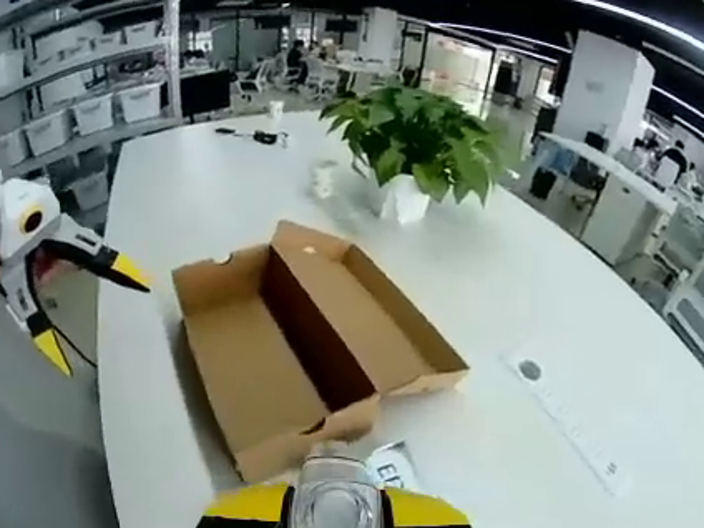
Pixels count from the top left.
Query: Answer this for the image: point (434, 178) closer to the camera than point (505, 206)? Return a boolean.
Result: True
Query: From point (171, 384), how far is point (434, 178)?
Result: distance from point (171, 384) to point (434, 178) is roughly 22.4 inches
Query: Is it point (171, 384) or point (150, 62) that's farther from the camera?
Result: Of point (171, 384) and point (150, 62), the more distant from the viewpoint is point (150, 62).
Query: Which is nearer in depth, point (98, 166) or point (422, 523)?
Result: Weighing point (98, 166) against point (422, 523) for camera distance, the nearer is point (422, 523).
